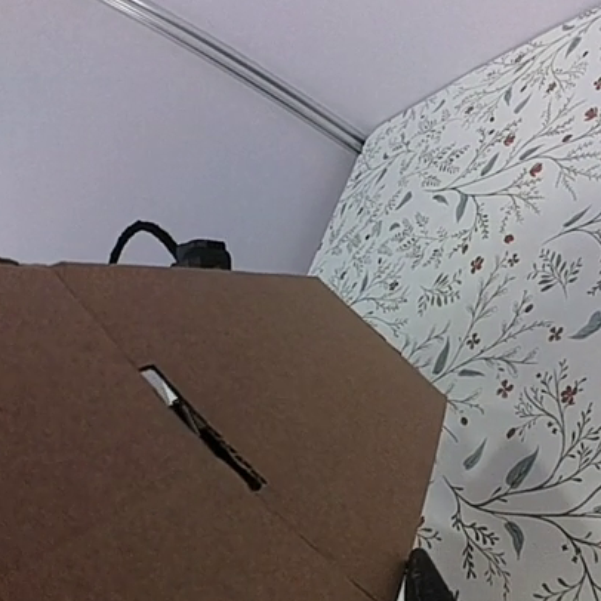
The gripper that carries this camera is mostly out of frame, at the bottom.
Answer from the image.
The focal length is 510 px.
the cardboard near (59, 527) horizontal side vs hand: Left.
